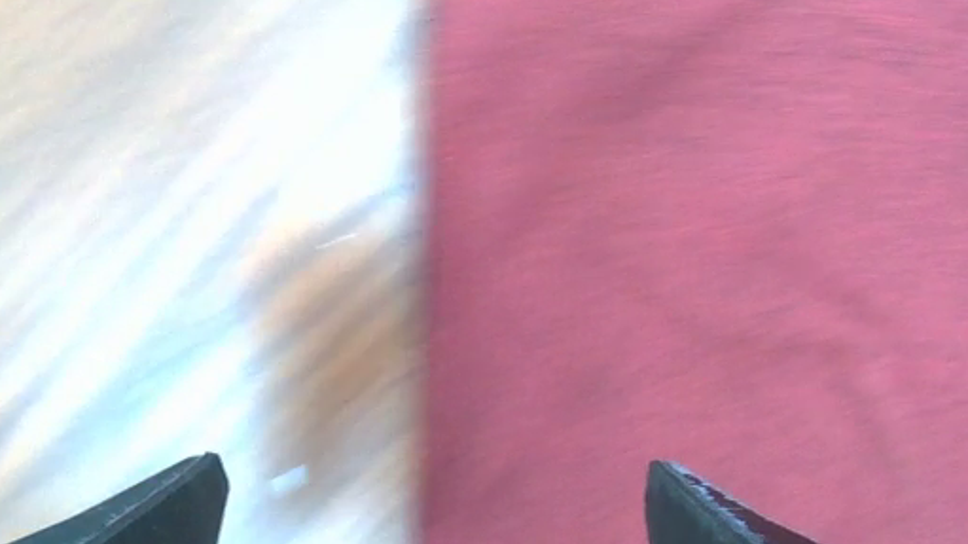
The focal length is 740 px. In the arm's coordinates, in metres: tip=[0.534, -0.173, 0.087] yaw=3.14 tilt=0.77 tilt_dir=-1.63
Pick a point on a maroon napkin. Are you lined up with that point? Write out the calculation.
Maroon napkin: at (749, 215)
Where the gripper would land if lowered vertically: (429, 419)
Error right in the picture ≈ 0.094 m
Error up in the picture ≈ 0.060 m
Picture right, in the arm's axes = (cos(yaw), sin(yaw)) = (cos(3.14), sin(3.14)) = (-1.000, 0.002)
Picture up, in the arm's axes = (-sin(yaw), cos(yaw)) = (-0.002, -1.000)
Move = error right * picture right + error up * picture up = 0.094 * (-1.000, 0.002) + 0.060 * (-0.002, -1.000) = (-0.094, -0.060) m
Target = tip + move = (0.534, -0.173) + (-0.094, -0.060) = (0.440, -0.233) m
Length of the move = sqrt((-0.094)^2 + (-0.060)^2) = 0.112 m
Lined up (within 0.02 m)? 0.112 >= 0.02, so no
